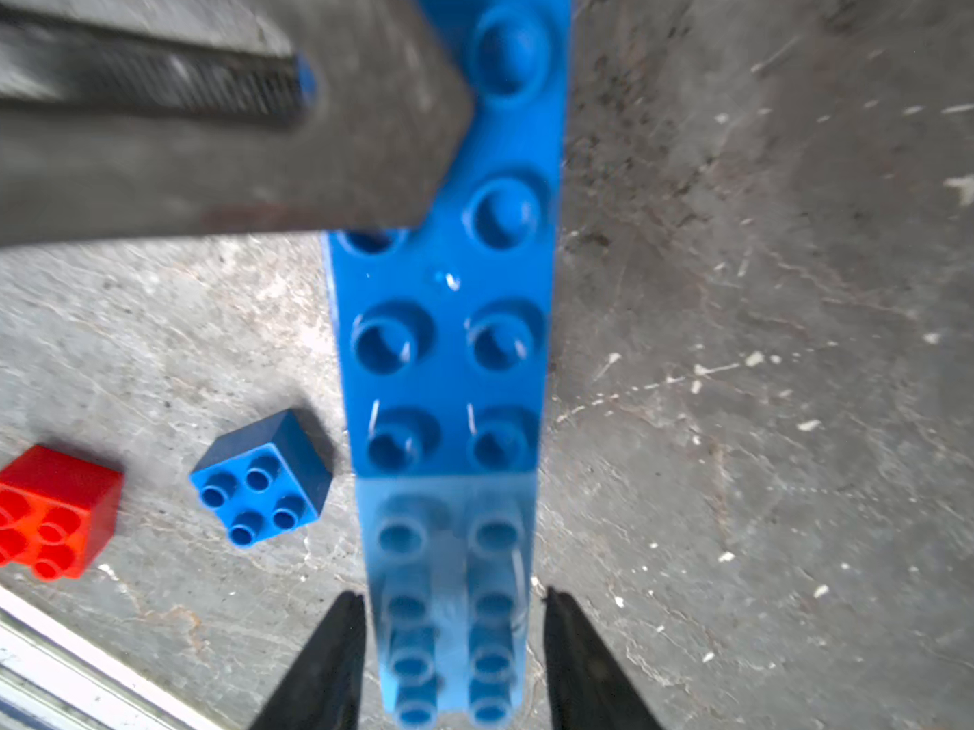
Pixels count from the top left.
The remaining forward travel before the fingers are even with the small blue brick at (259, 478) is 2 inches.
The small blue brick at (259, 478) lies to the gripper's left.
